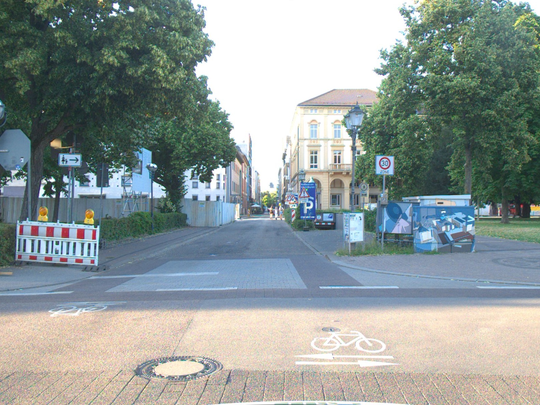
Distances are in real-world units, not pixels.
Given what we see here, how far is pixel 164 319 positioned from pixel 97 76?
991 centimetres

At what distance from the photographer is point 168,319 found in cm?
703

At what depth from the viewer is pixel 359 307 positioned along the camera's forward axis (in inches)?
314

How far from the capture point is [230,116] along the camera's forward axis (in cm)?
4388

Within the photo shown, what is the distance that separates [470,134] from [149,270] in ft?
70.7

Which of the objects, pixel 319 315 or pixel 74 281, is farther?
pixel 74 281

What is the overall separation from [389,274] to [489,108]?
19.9m

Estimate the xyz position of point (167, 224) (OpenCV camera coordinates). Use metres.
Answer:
(-6.60, 1.33, 35.37)

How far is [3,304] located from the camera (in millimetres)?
8647

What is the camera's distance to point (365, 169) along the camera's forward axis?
5209cm

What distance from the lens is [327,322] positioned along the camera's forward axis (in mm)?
6837

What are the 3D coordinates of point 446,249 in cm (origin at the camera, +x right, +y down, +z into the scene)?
(549, 139, 1681)

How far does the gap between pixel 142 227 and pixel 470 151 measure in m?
18.5

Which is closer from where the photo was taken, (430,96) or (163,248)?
(163,248)

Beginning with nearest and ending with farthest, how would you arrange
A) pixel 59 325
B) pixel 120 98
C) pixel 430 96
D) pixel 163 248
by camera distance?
pixel 59 325 < pixel 120 98 < pixel 163 248 < pixel 430 96

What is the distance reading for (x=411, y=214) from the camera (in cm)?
1777

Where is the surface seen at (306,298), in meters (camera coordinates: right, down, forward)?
(0.59, 1.45, 8.68)

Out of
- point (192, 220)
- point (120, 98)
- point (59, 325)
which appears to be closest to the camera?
point (59, 325)

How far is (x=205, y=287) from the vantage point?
10.3 m

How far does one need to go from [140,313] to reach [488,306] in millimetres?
5012

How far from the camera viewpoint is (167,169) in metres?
41.2

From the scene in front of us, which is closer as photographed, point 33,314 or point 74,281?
point 33,314

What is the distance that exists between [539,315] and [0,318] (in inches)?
283
